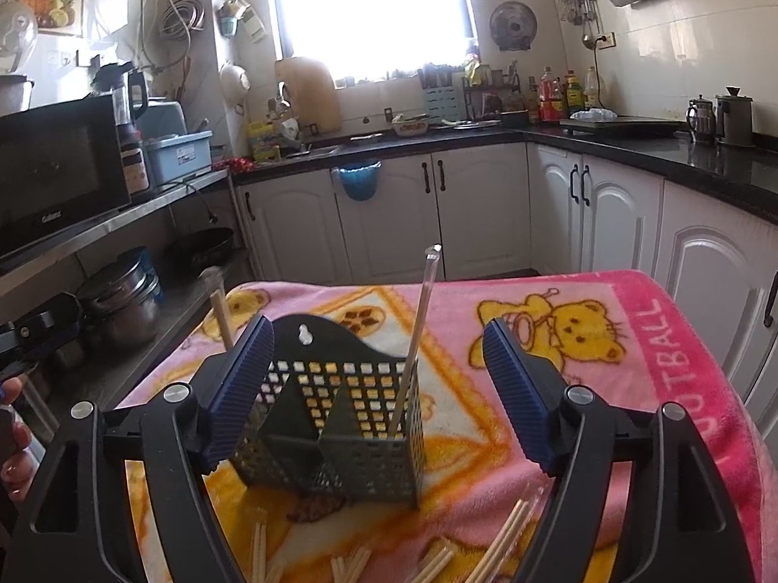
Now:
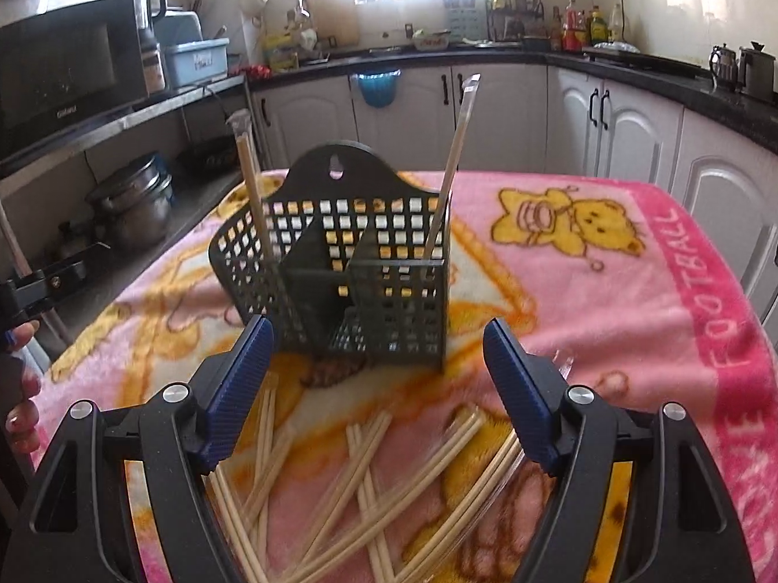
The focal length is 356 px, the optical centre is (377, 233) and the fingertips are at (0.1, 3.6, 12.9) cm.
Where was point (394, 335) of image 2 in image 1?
[370, 484]
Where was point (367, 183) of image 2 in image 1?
[335, 350]
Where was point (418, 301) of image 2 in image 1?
[388, 463]
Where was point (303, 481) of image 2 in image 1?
out of view
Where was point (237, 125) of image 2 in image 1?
[210, 281]
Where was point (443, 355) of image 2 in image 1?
[418, 495]
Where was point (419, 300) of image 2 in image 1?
[388, 462]
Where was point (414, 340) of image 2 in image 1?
[388, 487]
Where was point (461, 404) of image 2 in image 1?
[435, 538]
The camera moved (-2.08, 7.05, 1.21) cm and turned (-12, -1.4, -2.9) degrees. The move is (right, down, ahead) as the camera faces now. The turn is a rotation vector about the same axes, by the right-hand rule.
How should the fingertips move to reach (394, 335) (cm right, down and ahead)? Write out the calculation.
Match in image 1: (370, 484)
Lens distortion: too large to triangulate
Depth ≈ 25.7 cm
Right of the camera ≈ 1.3 cm
Down from the camera ≈ 7.6 cm
From the fingertips = (right, down, depth) - fingertips = (1.3, 7.6, 25.7) - (0.1, 3.6, 12.9) = (1.2, 4.0, 12.8) cm
Would the fingertips close on that exact spot? no
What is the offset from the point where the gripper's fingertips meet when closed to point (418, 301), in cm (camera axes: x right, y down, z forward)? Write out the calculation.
Match in image 1: (388, 463)
Lens distortion: too large to triangulate
Depth ≈ 22.9 cm
Right of the camera = (x - centre x) · depth / focal length = (418 - 377) · 22.9 / 356 = 2.6 cm
Down from the camera = (y - centre y) · depth / focal length = (301 - 233) · 22.9 / 356 = 4.4 cm
From the fingertips = (right, down, depth) - fingertips = (2.6, 4.4, 22.9) - (0.1, 3.6, 12.9) = (2.5, 0.8, 10.0) cm
Would the fingertips close on that exact spot? no
